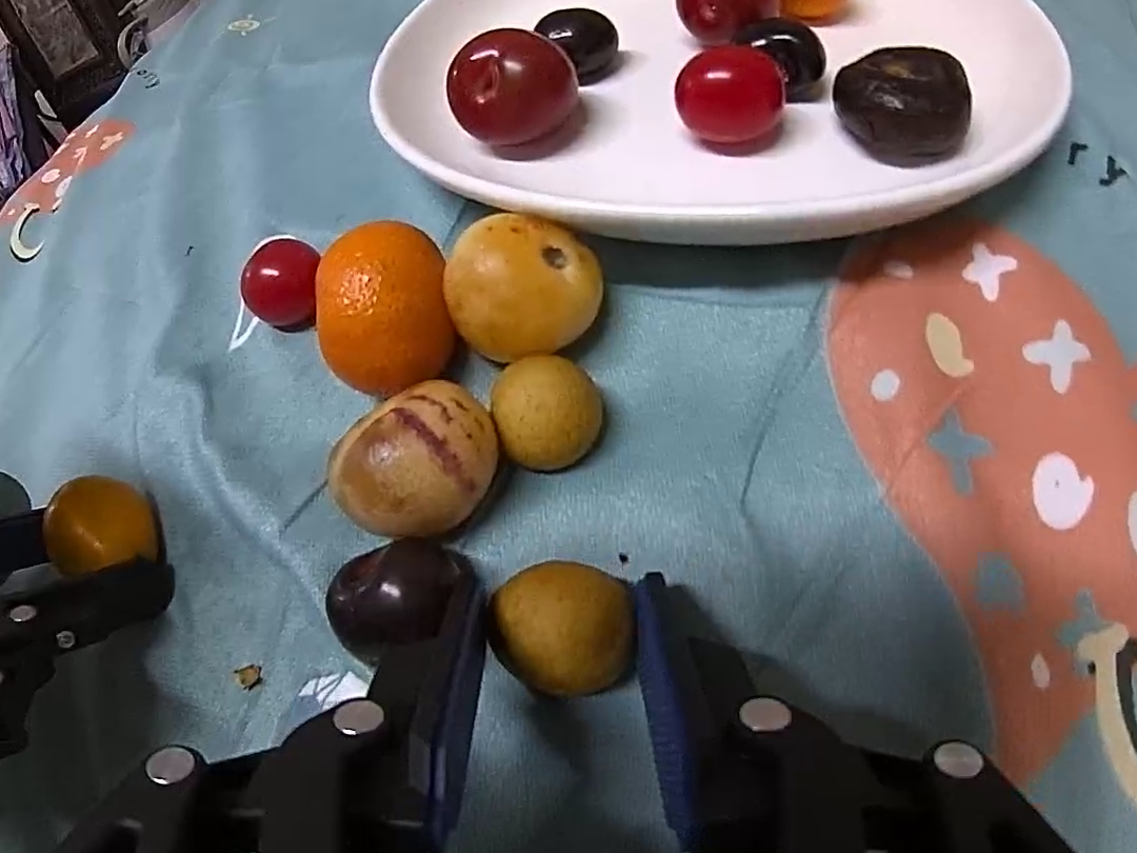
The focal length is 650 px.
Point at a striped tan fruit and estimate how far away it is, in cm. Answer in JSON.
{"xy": [413, 457], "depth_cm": 12.7}
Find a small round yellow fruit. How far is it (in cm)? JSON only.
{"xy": [547, 410], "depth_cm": 14.0}
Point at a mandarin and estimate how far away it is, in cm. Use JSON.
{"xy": [386, 304], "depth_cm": 14.5}
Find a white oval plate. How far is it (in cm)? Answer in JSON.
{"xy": [995, 7], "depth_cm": 16.9}
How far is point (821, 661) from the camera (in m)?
0.115
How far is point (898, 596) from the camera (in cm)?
11.6
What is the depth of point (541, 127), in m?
0.187
